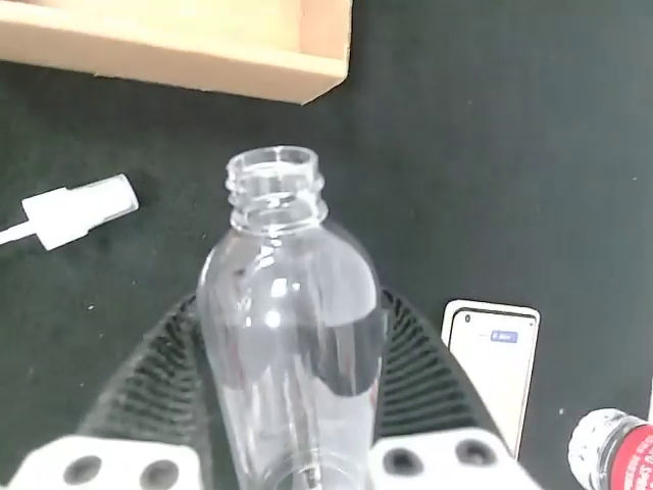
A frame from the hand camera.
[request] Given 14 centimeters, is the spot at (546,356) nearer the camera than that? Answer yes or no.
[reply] no
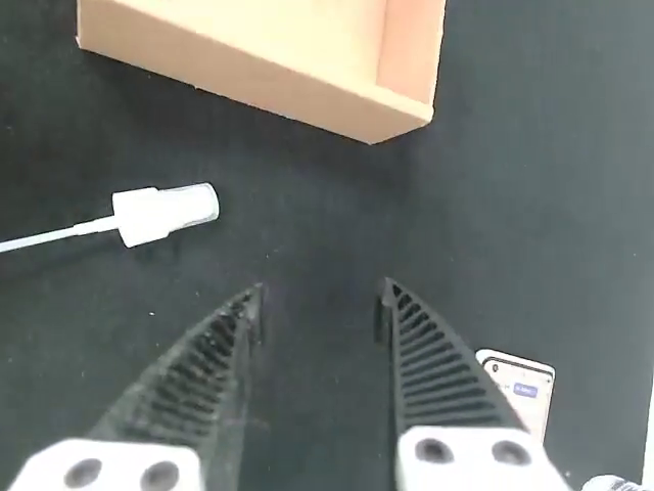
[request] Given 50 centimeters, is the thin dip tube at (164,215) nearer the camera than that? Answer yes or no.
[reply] yes
